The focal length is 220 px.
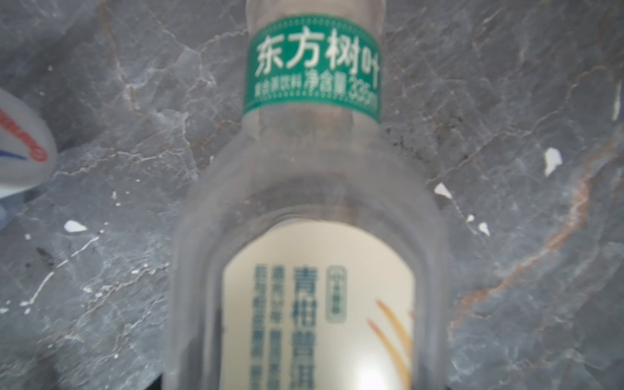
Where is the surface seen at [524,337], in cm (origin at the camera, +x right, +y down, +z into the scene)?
(10.3, 6.1, 10.0)

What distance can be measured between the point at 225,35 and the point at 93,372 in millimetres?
154

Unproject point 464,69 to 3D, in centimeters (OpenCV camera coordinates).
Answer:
(6.8, -4.9, 9.0)

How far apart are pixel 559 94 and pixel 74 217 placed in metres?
0.21

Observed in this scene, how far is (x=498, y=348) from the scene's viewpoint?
100mm

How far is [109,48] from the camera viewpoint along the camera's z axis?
89 millimetres

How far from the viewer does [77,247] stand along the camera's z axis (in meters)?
0.10

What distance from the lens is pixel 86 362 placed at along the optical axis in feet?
0.33

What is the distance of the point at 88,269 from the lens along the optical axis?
9.8 centimetres

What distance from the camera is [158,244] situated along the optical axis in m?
0.10

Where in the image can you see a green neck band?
(313,68)

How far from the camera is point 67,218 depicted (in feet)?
0.31

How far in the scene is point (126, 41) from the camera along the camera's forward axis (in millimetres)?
89

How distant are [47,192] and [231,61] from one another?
0.10 meters

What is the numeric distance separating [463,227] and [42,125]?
0.17m
